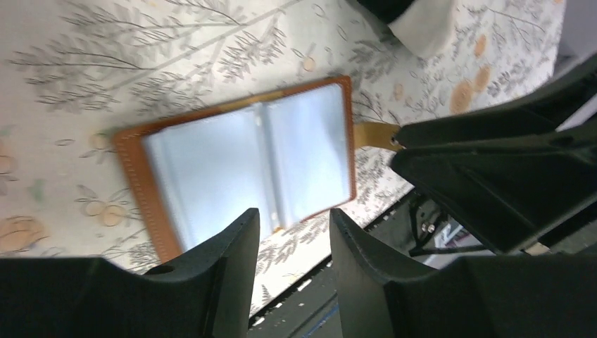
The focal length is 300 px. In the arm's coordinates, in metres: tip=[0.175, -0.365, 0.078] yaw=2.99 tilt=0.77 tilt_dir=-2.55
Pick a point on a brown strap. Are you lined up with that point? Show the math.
Brown strap: pixel (374, 133)
Where the gripper would land if lowered vertically: (241, 172)
Gap right in the image ≈ 0.121 m
Gap up in the image ≈ 0.008 m
Image right, in the arm's axes = (cos(yaw), sin(yaw)) = (cos(2.99), sin(2.99)) = (-0.989, 0.151)
Image up, in the arm's axes = (-sin(yaw), cos(yaw)) = (-0.151, -0.989)
Move = gap right · image right + gap up · image up = 0.121 · (-0.989, 0.151) + 0.008 · (-0.151, -0.989) = (-0.121, 0.010) m
Goal = tip + move = (0.175, -0.365) + (-0.121, 0.010) = (0.054, -0.355) m
Distance to move = √((-0.121)² + 0.010²) = 0.121 m
Lined up (within 0.02 m)? 0.121 ≥ 0.02, so no
